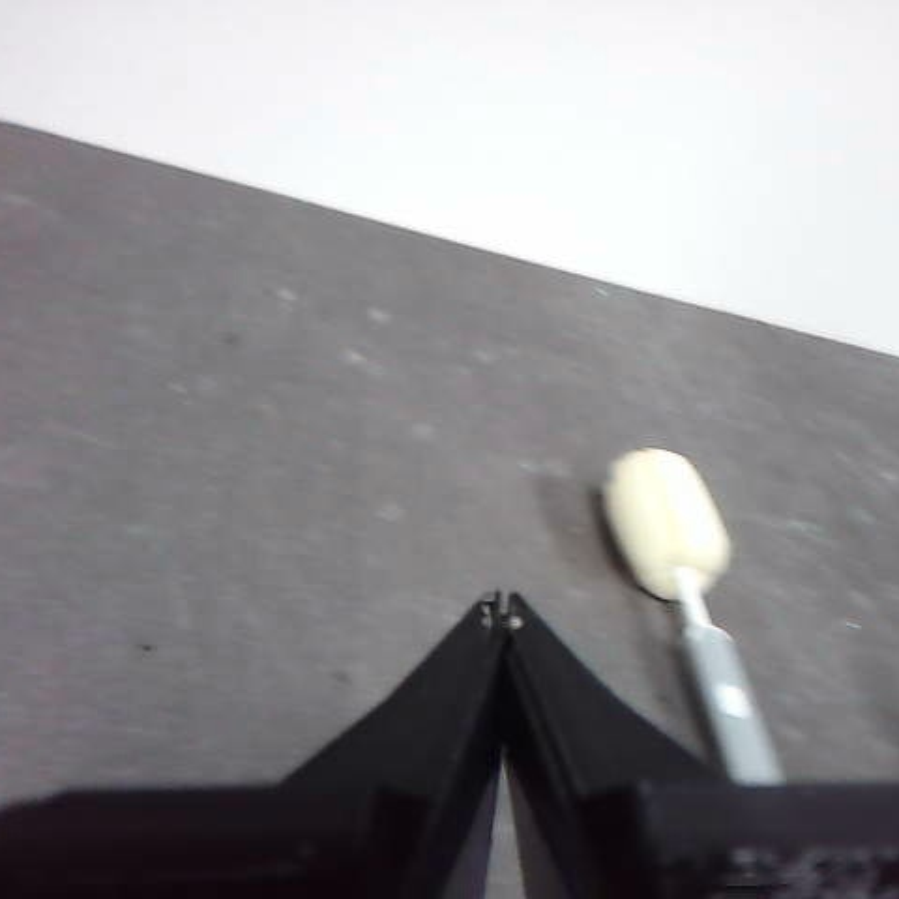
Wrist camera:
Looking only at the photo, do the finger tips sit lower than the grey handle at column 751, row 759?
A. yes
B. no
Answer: B
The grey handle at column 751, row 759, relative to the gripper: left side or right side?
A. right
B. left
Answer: A
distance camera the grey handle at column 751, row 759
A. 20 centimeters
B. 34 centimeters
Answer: B
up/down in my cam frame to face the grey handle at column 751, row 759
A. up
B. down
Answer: B
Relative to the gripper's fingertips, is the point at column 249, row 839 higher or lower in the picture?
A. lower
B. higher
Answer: A
